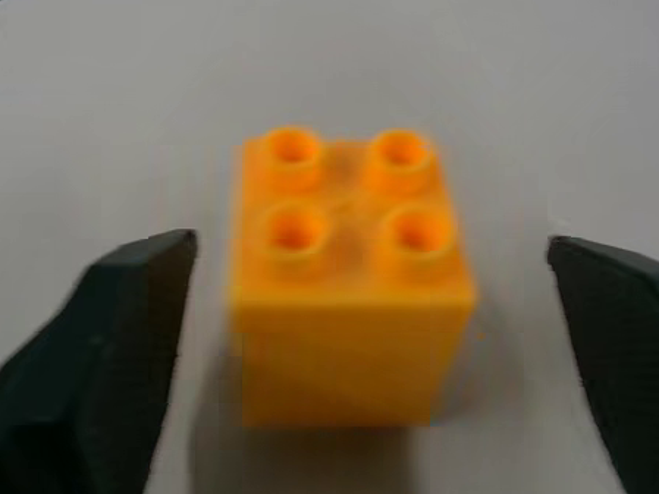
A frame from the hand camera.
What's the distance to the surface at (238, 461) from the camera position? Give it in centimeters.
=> approximately 9.8 centimetres
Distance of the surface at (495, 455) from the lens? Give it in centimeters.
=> approximately 10.0 centimetres
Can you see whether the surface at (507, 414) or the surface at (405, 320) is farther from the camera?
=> the surface at (507, 414)
